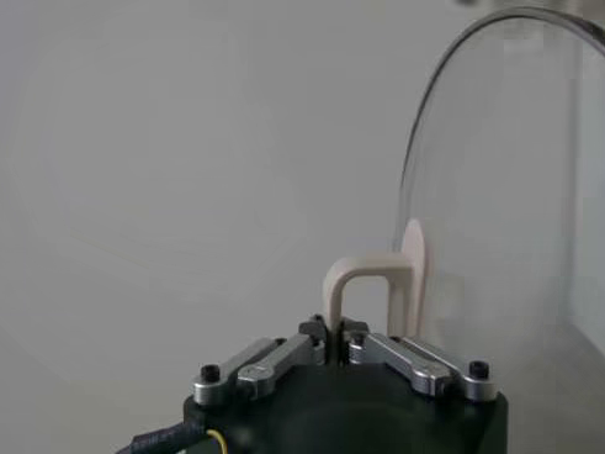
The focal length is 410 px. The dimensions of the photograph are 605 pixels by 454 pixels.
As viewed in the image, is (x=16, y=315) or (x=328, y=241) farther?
(x=16, y=315)

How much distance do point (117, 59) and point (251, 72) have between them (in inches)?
8.36

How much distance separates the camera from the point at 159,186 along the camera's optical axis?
65.7 centimetres

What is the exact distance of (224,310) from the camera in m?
0.693

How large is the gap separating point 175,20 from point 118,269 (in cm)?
40.7

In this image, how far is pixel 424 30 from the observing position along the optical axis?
1.888 feet

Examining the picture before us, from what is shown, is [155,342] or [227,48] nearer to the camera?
[227,48]

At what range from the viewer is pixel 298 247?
0.660 m

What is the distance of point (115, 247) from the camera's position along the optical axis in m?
0.683

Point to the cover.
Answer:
(555, 185)

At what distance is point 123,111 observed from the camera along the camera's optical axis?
646 mm

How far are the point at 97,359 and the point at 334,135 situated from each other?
0.568 meters

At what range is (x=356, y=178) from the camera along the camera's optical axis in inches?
24.73

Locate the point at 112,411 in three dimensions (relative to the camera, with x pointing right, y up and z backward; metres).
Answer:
(-0.347, -0.337, -0.741)

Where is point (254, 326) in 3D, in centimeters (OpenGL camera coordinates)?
(-8.2, -17.0, -69.5)

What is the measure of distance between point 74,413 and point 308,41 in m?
0.766

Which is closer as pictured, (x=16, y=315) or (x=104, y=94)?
(x=104, y=94)

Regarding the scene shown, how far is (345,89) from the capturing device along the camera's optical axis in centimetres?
60.1
